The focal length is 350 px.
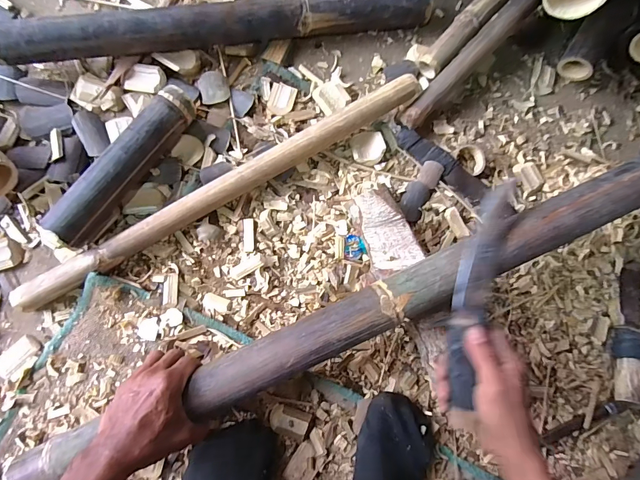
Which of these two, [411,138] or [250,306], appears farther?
[411,138]

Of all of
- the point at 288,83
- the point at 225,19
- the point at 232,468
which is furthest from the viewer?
the point at 288,83

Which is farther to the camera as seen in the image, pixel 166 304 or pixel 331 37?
pixel 331 37

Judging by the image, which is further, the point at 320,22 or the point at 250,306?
the point at 320,22

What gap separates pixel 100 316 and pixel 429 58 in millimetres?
636

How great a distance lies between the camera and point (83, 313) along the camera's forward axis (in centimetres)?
47.3

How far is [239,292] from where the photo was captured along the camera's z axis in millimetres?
514

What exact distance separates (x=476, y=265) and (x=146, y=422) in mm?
413

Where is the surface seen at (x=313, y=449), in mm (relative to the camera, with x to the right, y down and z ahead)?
(-11, 296, 480)

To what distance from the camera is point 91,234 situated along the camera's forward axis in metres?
0.471

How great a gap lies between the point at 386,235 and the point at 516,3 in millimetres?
426

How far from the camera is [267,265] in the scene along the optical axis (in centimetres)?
52.3

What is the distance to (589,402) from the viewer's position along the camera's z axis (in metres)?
0.545

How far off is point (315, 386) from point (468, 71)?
0.546 meters

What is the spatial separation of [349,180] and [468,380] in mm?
331

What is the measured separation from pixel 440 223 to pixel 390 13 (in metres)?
0.346

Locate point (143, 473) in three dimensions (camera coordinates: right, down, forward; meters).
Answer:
(-0.235, 0.312, 0.440)

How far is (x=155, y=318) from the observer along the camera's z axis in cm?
48.1

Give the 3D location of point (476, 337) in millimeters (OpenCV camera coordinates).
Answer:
(175, 111, 400)

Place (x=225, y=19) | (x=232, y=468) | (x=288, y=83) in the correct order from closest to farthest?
(x=232, y=468)
(x=225, y=19)
(x=288, y=83)

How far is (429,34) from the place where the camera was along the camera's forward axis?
66.0cm

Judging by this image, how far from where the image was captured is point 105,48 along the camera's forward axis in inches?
20.15

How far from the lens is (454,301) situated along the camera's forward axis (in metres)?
0.428
